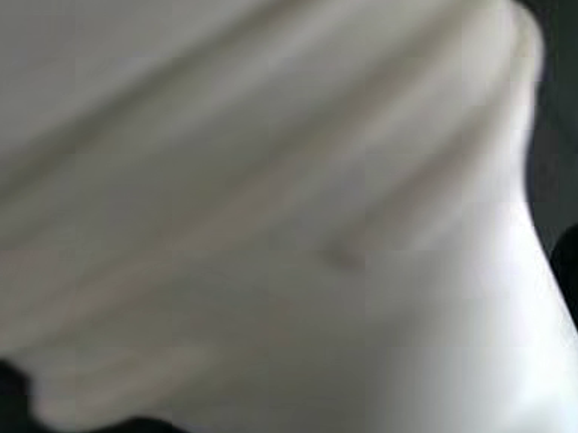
Operator: Estimate the distance from the camera to pixel column 39, row 122.
Options: 4 centimeters | 7 centimeters | 2 centimeters | 1 centimeter
Robot: 7 centimeters
Operator: Compute the depth of pixel column 263, row 80 in camera coordinates.
Options: 4 centimeters | 7 centimeters
Robot: 7 centimeters
Operator: Looking at this photo, what's the depth of pixel column 421, row 80?
Options: 58 centimeters | 7 centimeters | 14 centimeters | 28 centimeters
Robot: 7 centimeters
